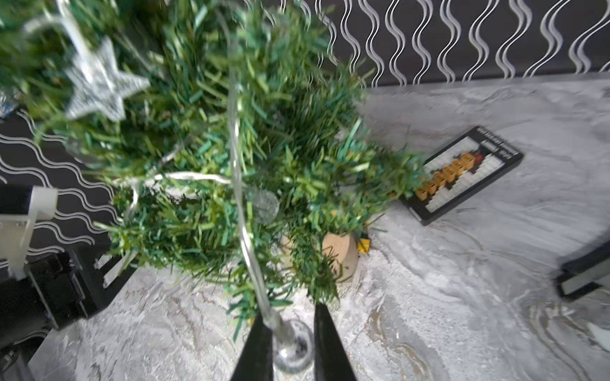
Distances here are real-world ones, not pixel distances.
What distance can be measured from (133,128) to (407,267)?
1.011 ft

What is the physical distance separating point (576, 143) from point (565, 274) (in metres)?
0.162

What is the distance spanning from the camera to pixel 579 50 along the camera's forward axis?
0.340 m

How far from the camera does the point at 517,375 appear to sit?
226 mm

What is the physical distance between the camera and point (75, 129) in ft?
0.337

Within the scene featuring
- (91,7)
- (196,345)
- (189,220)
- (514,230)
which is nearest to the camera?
(91,7)

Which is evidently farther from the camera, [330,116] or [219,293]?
[219,293]

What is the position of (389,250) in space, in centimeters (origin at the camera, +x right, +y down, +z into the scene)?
(11.2, 7.4, 32.2)

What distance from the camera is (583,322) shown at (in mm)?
226

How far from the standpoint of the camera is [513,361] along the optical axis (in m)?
0.231

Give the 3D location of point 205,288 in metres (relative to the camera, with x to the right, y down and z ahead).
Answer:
(-0.170, 0.156, 0.408)

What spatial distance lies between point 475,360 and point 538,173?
22.1 cm

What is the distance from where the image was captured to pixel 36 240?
0.518 meters

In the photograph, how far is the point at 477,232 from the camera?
0.293 metres

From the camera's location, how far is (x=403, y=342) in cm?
26.9

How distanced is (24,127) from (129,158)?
62.2cm

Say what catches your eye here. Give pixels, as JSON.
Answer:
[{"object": "lights", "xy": [236, 149]}]

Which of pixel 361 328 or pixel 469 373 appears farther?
pixel 361 328
